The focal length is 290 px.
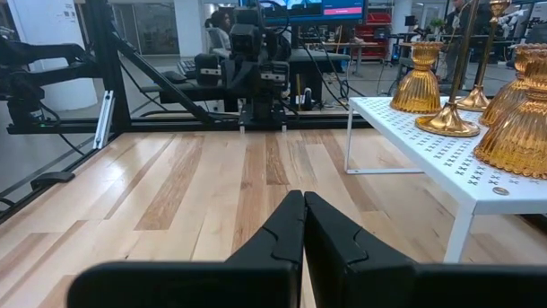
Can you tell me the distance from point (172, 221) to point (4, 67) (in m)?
0.609

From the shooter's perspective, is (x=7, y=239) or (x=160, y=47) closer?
(x=7, y=239)

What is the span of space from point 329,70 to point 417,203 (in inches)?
30.76

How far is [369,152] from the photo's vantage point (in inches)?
23.90

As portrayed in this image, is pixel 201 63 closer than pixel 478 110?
No

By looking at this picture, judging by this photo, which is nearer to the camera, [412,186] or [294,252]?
[294,252]

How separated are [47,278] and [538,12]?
5.209 metres

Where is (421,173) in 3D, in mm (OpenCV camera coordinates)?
(263, 35, 517)

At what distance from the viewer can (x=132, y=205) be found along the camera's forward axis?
43.0cm

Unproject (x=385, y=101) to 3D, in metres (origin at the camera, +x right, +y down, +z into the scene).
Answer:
(0.175, -0.083, 0.456)

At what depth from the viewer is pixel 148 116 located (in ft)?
2.680

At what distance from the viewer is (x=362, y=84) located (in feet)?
12.590

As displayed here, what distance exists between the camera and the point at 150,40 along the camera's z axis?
4.113m

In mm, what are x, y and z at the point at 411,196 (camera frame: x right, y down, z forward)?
(212, 65, 449)

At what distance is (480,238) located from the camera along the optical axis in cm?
35.8

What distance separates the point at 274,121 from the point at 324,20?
508mm

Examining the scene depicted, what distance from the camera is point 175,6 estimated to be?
3.938m

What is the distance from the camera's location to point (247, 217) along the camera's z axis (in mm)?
401

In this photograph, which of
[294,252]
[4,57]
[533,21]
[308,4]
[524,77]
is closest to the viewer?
[294,252]

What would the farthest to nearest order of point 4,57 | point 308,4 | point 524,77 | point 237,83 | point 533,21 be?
point 533,21
point 308,4
point 4,57
point 237,83
point 524,77

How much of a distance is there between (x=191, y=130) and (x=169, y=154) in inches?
5.88

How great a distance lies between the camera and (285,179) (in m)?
0.503

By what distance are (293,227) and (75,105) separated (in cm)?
409.7
